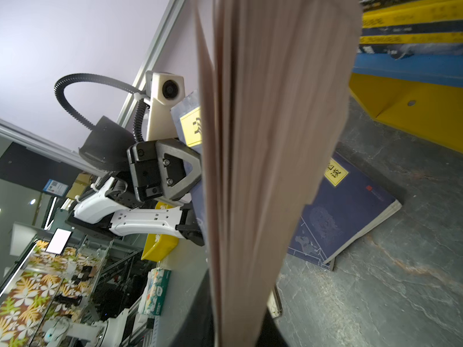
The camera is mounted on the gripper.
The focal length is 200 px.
Question: Question for the scene: gripper goes 2 in ahead in its facing direction — is the yellow label at [191, 121] still beyond it?
Answer: Yes

Question: Measure the sideways offset of the book at [351, 205] from the jaws. Round it.
Answer: Right: 7 in

Question: From the tips of the fingers, how far forward along the approach axis is the book at [351, 205]? Round it.
Answer: 7 in

Question: Determine whether the yellow label at [191, 121] is positioned to the right of the gripper in the frame.
Answer: No

